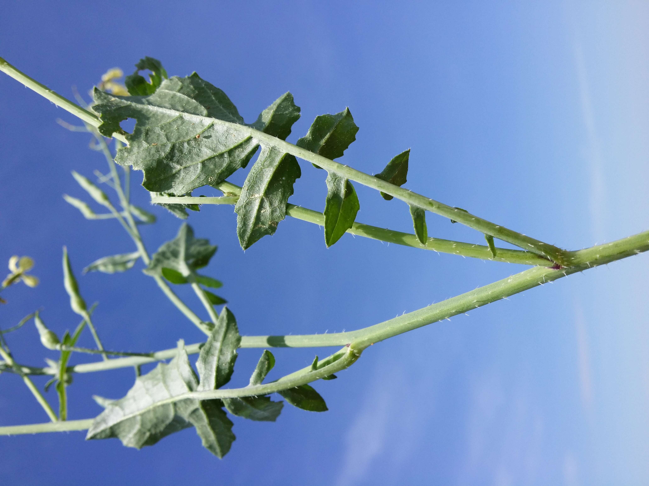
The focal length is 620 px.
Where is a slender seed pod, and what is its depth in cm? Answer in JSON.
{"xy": [72, 286], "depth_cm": 25.8}
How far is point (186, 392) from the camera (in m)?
0.21
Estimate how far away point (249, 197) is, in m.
0.16
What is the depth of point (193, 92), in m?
0.17
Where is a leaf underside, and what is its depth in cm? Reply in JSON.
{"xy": [163, 417], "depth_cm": 21.4}
